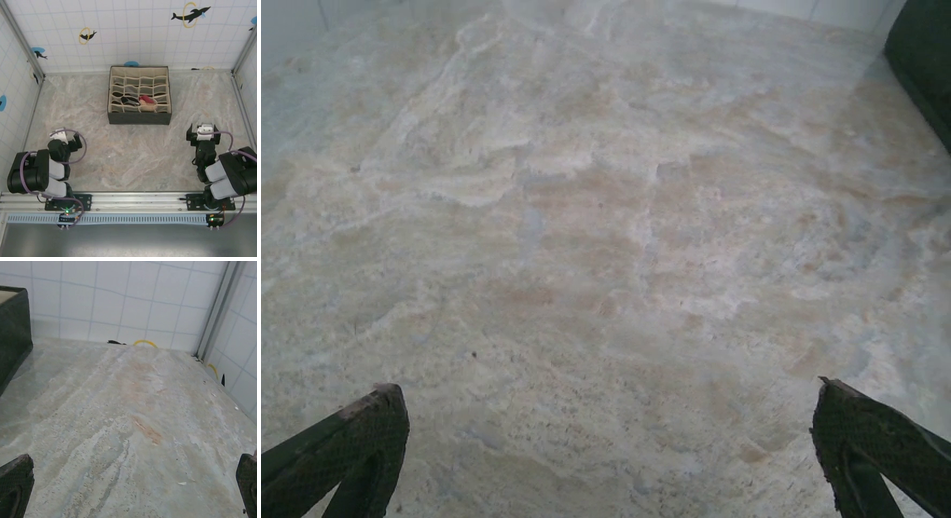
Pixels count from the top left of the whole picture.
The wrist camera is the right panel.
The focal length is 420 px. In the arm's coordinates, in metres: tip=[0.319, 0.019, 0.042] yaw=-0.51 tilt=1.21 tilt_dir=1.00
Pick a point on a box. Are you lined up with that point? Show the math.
Box: pixel (924, 49)
Where the gripper would land if lowered vertically: (591, 461)
Gap right in the image ≈ 0.248 m
Gap up in the image ≈ 0.294 m
Image right, in the arm's axes = (cos(yaw), sin(yaw)) = (cos(-0.51), sin(-0.51)) = (0.873, -0.488)
Image up, in the arm's axes = (-sin(yaw), cos(yaw)) = (0.488, 0.873)
Move = gap right * image right + gap up * image up = 0.248 * (0.873, -0.488) + 0.294 * (0.488, 0.873) = (0.360, 0.136) m
New position = tip + move = (0.319, 0.019) + (0.360, 0.136) = (0.679, 0.155) m
Length of the move = sqrt(0.360^2 + 0.136^2) = 0.385 m
Lined up (within 0.02 m)? 0.385 >= 0.02, so no
